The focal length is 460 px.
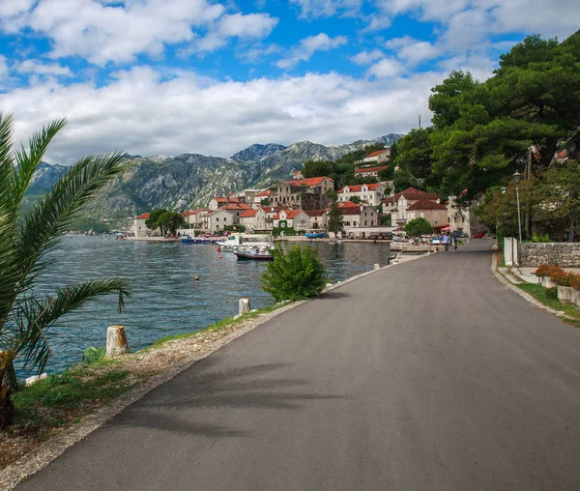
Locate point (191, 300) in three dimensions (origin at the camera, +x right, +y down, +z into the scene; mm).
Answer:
(-6005, 3343, 28141)

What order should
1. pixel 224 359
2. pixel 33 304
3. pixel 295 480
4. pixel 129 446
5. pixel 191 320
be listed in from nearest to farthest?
pixel 295 480 < pixel 129 446 < pixel 33 304 < pixel 224 359 < pixel 191 320

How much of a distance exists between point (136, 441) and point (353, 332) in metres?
6.25

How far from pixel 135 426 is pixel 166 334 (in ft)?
44.2

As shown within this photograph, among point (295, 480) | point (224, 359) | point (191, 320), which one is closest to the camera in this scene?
point (295, 480)

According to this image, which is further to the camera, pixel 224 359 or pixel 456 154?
pixel 456 154

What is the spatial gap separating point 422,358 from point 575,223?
24432mm

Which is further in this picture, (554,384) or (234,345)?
(234,345)

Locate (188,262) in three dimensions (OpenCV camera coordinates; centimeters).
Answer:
(-1325, 222, 6031)

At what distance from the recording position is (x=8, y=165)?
5.58 metres

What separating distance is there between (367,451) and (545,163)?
121 ft

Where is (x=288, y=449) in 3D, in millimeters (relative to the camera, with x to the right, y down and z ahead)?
(-15, 2057, 4625)

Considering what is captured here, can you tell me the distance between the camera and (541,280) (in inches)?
674

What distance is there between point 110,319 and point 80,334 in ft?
9.61

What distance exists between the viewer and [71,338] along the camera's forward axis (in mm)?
18125

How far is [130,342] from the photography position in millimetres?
16875

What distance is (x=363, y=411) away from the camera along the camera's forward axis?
561cm

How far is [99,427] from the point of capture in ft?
17.3

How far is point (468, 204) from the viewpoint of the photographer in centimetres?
4272

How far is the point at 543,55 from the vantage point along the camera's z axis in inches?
1435

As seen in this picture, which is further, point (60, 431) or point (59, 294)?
point (59, 294)

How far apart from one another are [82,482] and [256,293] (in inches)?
1067

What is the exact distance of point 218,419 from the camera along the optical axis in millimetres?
5395
